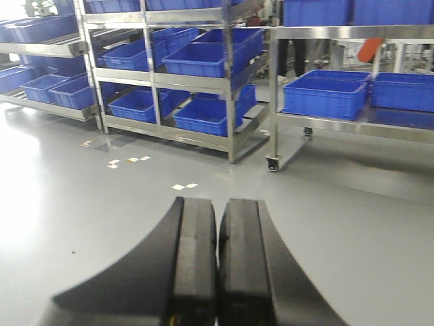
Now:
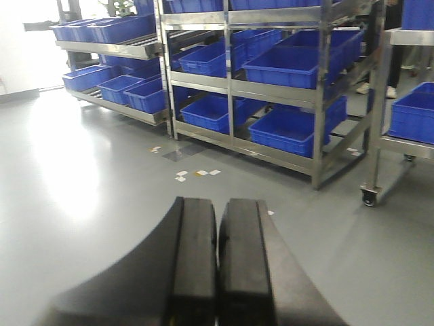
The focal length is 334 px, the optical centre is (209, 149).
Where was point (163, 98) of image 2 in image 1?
[91, 94]
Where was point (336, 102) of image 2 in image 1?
[245, 90]
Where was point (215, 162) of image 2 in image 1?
[145, 150]
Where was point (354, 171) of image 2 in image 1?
[264, 147]
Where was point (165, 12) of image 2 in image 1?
[86, 12]
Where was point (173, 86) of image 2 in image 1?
[99, 82]
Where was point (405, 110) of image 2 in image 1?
[293, 91]
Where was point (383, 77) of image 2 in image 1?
[273, 66]
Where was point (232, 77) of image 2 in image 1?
[155, 71]
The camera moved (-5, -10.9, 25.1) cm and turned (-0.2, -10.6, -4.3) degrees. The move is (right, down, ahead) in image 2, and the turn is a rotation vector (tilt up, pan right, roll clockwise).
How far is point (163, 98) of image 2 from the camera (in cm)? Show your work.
In image 1: (91, 94)
Lens distortion: small
Corrected for the turn = (91, 94) rotated by (0.2, 10.6, 4.3) degrees = (161, 89)
Disparity in y = 89 - 98 = -9 px, too small to triangulate
Depth by eye ≈ 274.1 cm
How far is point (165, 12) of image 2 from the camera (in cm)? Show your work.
In image 1: (86, 12)
Lens distortion: small
Corrected for the turn = (86, 12) rotated by (0.2, 10.6, 4.3) degrees = (162, 11)
Disparity in x = 162 - 165 = -3 px, too small to triangulate
Depth by eye ≈ 234.7 cm
